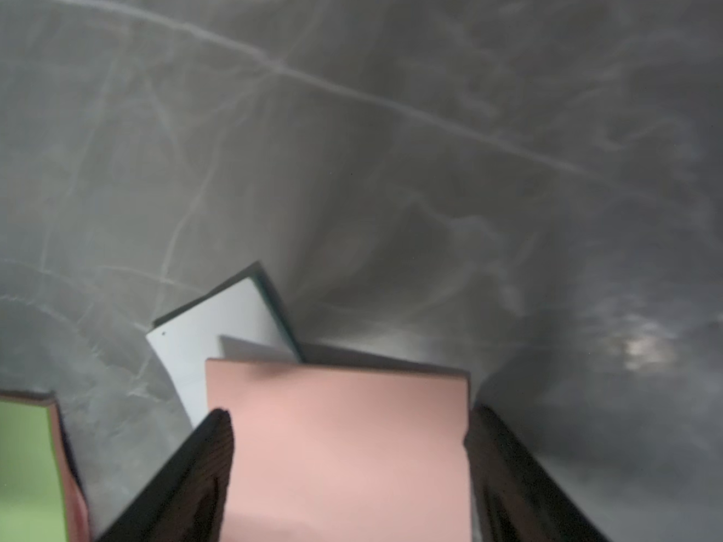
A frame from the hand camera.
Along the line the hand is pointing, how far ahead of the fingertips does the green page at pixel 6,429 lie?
Around 47 mm
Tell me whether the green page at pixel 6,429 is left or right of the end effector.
Left
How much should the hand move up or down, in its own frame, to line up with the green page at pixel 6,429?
68 mm down
